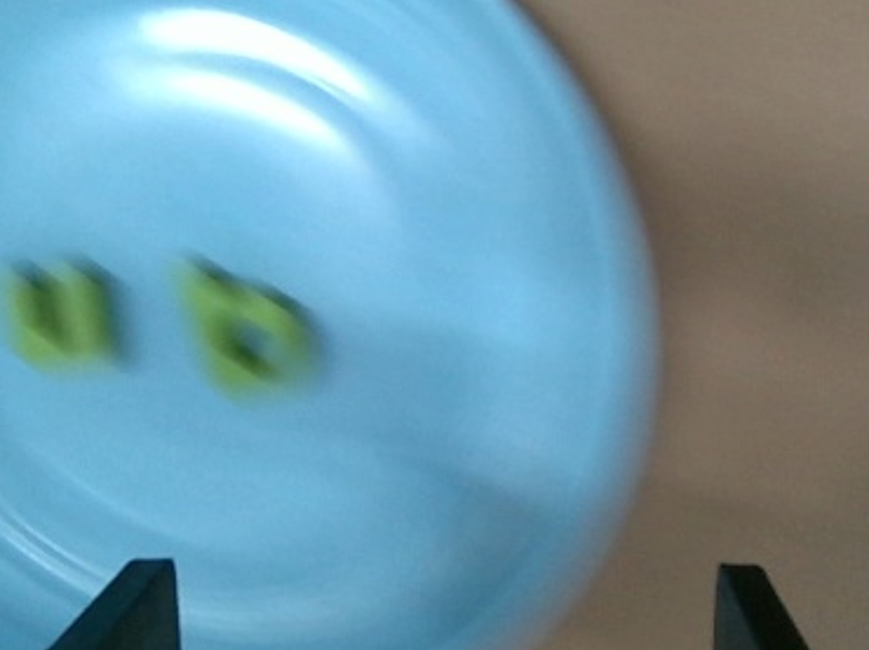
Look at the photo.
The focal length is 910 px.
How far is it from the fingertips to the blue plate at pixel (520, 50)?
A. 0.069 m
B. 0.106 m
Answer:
B. 0.106 m
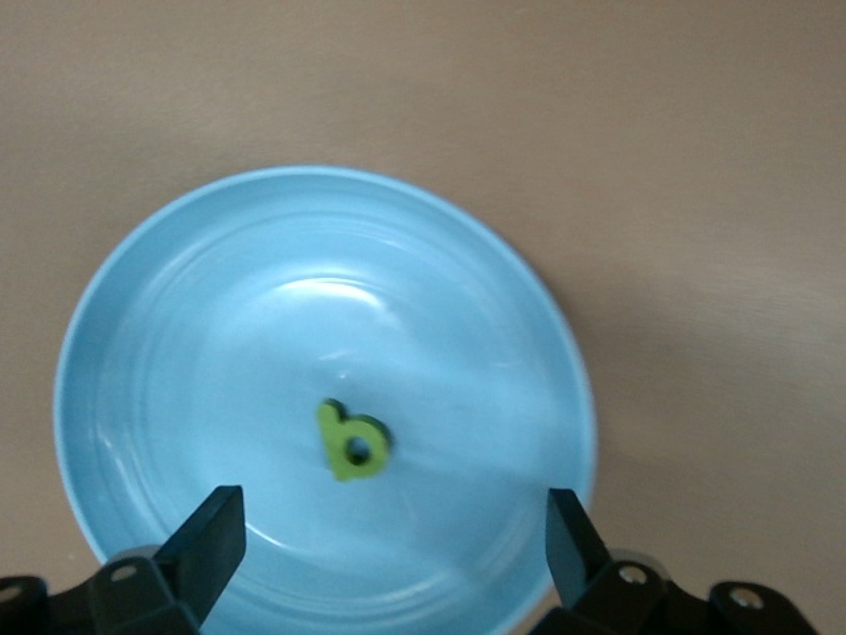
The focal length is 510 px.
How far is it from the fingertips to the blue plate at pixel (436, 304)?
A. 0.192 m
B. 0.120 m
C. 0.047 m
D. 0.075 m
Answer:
D. 0.075 m
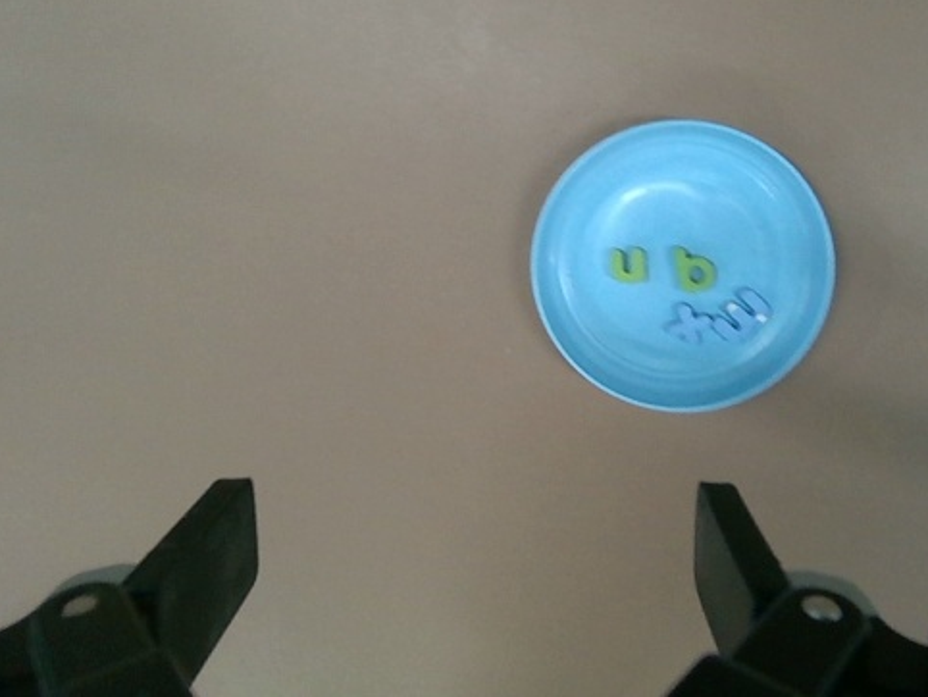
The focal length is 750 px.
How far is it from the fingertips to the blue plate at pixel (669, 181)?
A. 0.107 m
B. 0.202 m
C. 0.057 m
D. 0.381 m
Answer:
D. 0.381 m
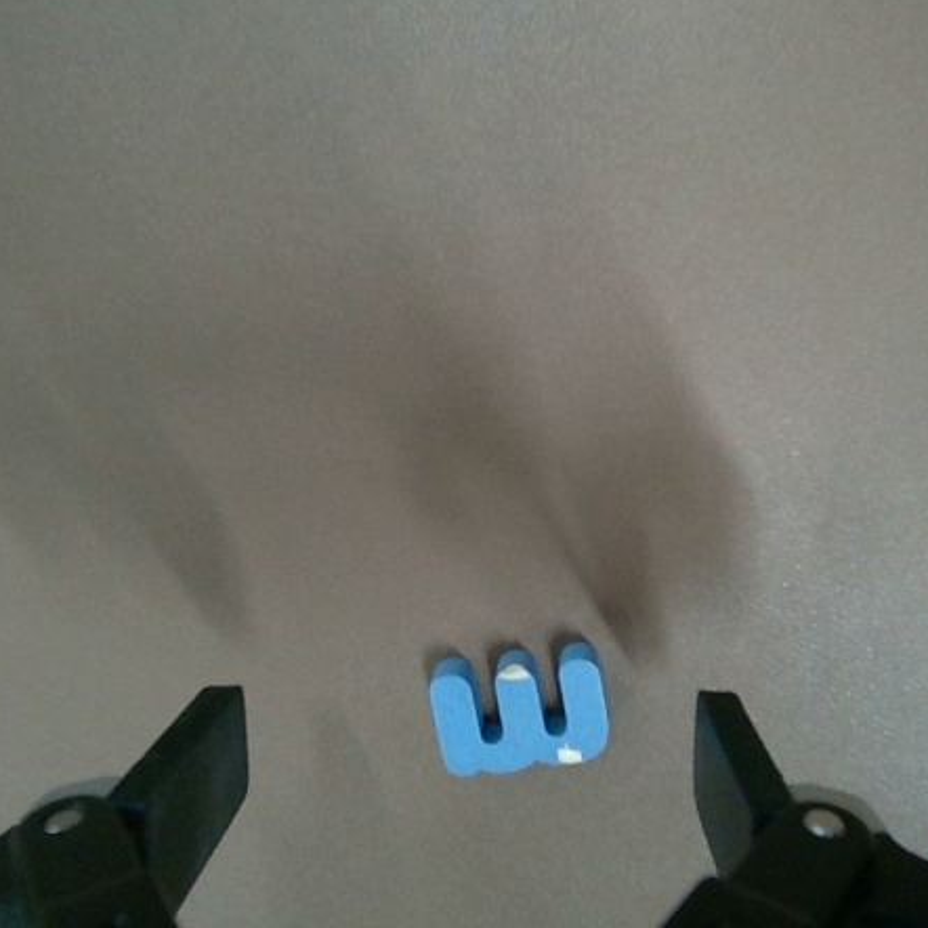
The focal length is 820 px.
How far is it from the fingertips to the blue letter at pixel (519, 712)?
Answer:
0.013 m
